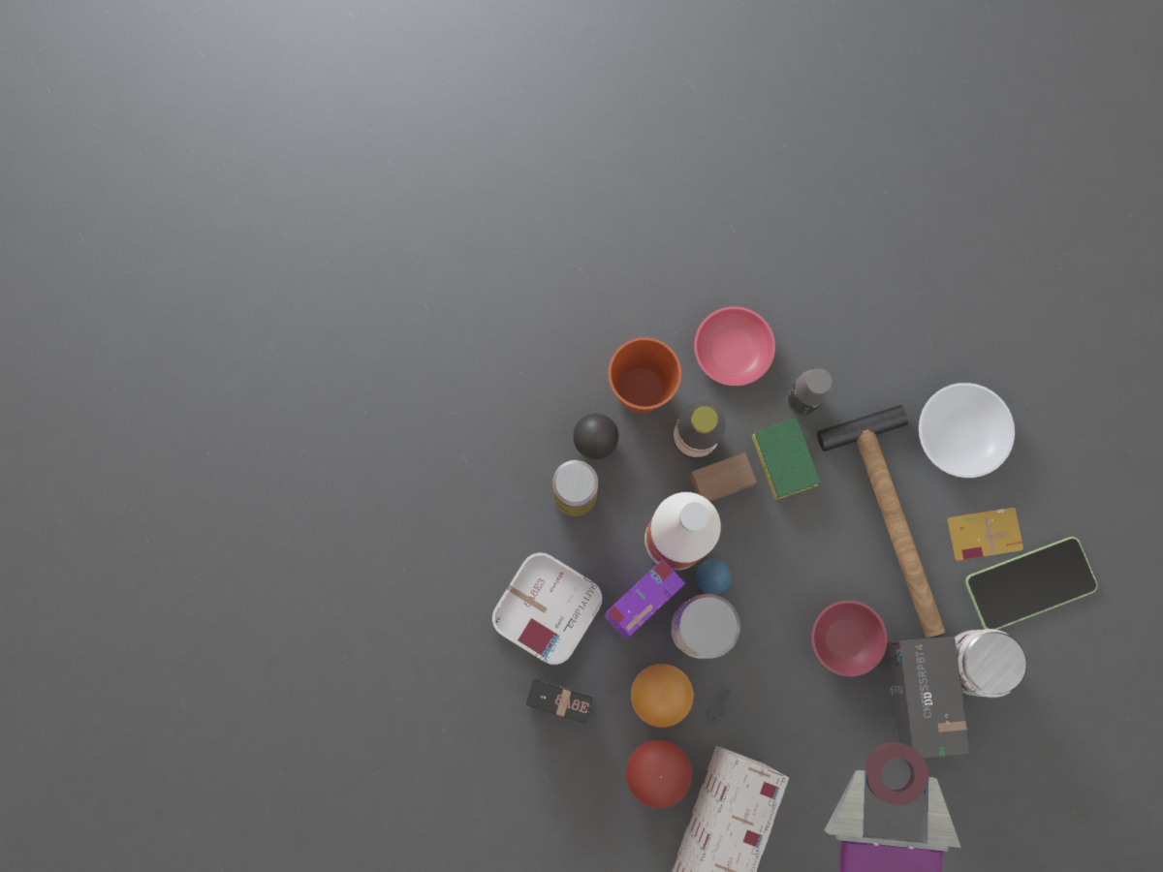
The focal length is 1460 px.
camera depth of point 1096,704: 1.79 m
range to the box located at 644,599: 1.62 m
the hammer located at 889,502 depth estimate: 1.80 m
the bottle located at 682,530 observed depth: 1.55 m
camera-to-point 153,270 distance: 1.86 m
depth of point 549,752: 1.77 m
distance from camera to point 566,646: 1.79 m
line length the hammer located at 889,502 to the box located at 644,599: 0.37 m
